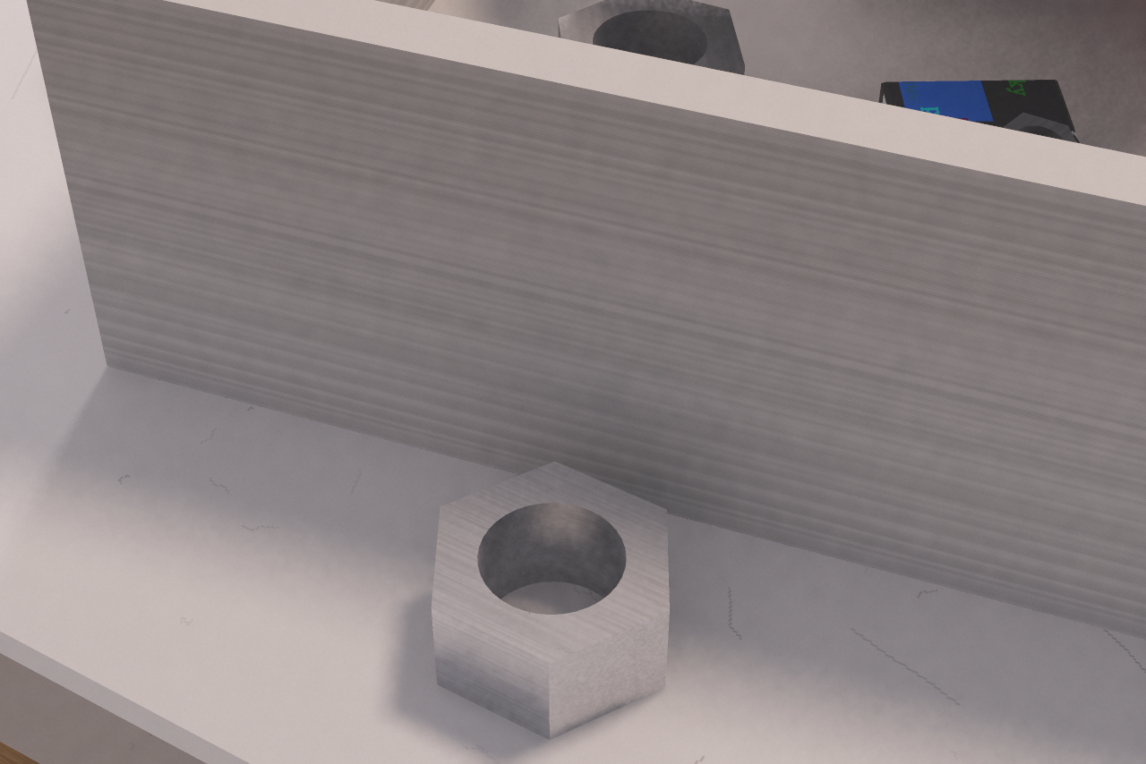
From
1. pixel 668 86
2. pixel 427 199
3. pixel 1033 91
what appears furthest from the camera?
pixel 1033 91

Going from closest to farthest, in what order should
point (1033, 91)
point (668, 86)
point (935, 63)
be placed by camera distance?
point (668, 86) < point (1033, 91) < point (935, 63)

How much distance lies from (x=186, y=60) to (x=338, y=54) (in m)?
0.025

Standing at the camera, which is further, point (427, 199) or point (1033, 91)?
point (1033, 91)

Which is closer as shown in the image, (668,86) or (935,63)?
(668,86)

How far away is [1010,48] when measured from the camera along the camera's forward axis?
15.20 inches

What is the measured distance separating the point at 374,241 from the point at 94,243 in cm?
5.0

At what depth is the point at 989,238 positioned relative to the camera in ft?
0.802

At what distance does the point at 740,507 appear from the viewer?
0.960ft

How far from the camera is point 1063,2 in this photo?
39.8 cm

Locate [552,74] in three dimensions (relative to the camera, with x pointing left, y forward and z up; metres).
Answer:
(0.003, 0.253, 0.040)

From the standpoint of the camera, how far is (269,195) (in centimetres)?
28.4

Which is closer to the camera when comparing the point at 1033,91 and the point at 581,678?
the point at 581,678

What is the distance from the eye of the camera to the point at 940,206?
244mm

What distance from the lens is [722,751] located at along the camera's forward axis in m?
0.267

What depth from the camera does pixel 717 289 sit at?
0.872 ft

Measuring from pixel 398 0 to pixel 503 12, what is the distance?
25 mm

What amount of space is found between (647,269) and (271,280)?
0.204 ft

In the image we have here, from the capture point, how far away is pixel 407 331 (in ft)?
0.959

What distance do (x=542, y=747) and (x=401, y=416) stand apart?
63 mm

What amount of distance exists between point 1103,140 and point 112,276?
0.598ft

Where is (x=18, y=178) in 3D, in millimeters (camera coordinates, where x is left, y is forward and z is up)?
(102, 360, 37)

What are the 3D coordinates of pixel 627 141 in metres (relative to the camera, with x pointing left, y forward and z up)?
(-0.007, 0.254, 0.031)
